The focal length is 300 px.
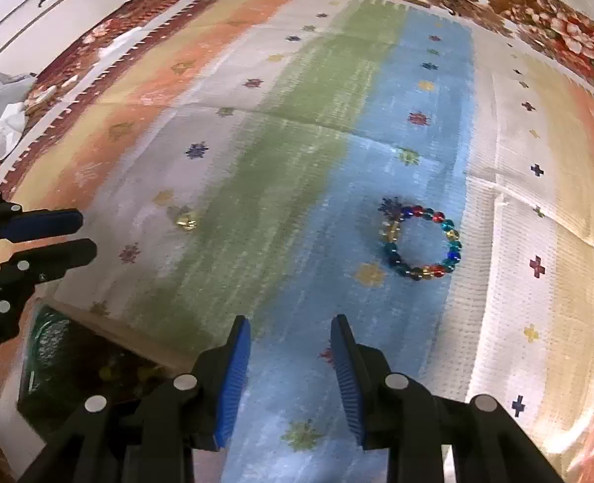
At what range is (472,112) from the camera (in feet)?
0.905

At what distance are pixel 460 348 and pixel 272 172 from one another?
8.05 inches

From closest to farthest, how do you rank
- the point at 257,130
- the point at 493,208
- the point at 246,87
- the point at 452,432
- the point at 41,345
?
the point at 452,432 → the point at 41,345 → the point at 493,208 → the point at 257,130 → the point at 246,87

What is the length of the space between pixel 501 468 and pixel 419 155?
25.6 cm

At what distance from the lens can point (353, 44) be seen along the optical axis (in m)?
0.350

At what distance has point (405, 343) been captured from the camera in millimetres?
182

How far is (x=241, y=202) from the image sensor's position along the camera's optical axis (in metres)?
0.248

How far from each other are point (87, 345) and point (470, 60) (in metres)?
0.561

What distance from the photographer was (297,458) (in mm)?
148

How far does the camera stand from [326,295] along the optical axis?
20.6 cm

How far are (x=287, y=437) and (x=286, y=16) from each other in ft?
1.857

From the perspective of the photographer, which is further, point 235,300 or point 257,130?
point 257,130

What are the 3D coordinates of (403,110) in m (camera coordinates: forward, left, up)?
(0.281, -0.110, 0.136)

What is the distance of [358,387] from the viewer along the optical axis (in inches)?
3.06

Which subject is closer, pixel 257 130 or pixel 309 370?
pixel 309 370

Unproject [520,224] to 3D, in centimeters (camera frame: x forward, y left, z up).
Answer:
(21.3, -19.7, 1.7)

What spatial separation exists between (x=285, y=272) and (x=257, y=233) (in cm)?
4.0

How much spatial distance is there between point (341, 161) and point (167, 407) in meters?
0.233

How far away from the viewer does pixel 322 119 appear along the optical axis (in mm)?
282

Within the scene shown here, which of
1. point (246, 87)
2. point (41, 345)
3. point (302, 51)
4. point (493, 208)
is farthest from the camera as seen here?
point (302, 51)

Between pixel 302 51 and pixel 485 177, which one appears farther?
pixel 302 51

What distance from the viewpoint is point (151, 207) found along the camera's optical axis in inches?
10.02

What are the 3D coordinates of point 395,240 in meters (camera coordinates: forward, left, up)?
(0.219, -0.074, 0.001)
